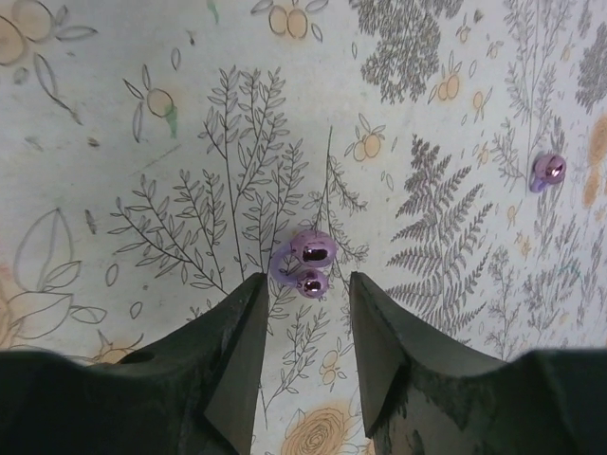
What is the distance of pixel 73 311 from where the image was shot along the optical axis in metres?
0.13

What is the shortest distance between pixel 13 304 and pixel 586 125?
1.190 feet

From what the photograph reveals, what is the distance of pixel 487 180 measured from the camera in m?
0.24

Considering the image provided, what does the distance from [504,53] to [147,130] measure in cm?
19.6

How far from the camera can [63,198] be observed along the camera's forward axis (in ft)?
0.39

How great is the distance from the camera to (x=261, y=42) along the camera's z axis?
143 millimetres

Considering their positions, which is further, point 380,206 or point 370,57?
point 380,206

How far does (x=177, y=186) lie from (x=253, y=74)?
0.05 metres

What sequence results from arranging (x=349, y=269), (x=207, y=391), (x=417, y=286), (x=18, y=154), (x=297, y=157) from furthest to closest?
1. (x=417, y=286)
2. (x=349, y=269)
3. (x=297, y=157)
4. (x=18, y=154)
5. (x=207, y=391)

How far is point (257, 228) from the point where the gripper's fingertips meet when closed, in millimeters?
30

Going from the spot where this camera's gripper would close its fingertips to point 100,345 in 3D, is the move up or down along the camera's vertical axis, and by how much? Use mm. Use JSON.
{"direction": "down", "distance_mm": 19}

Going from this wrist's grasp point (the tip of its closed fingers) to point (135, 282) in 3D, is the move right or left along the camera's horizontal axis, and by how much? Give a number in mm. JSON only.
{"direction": "left", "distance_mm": 58}

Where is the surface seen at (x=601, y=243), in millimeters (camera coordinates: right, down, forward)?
(284, 15, 382)

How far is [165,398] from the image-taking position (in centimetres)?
4.9

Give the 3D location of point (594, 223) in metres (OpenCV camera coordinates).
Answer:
(0.259, -0.004, 0.357)

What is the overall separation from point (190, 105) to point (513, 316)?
0.937 ft

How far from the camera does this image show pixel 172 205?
0.457 feet

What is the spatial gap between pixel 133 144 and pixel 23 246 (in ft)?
0.14

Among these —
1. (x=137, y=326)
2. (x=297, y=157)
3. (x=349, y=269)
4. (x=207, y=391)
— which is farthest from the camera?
(x=349, y=269)

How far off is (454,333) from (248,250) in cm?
17.2

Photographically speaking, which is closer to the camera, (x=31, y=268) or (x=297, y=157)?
(x=31, y=268)

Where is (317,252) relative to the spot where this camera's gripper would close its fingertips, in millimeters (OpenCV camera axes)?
(4, -10, 16)

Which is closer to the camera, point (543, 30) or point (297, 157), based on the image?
point (297, 157)

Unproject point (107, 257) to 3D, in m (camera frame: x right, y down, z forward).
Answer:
(-0.063, 0.010, 0.131)

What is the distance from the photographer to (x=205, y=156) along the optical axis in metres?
0.14

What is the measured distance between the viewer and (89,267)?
0.423 ft

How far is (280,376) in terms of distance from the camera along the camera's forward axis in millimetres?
187
